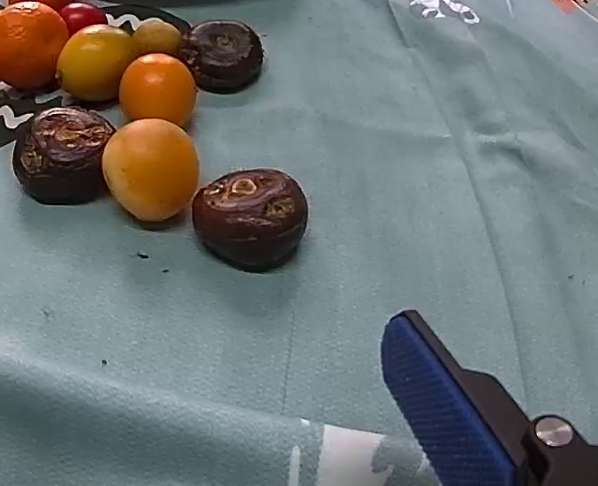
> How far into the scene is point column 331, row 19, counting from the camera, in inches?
13.3 inches
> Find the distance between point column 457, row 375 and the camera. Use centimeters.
9.6 centimeters
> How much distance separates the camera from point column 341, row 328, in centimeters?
19.3 centimeters
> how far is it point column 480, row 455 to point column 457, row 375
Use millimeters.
17 millimeters
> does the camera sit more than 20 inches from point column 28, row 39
no
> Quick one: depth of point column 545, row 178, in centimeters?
25.8 centimeters
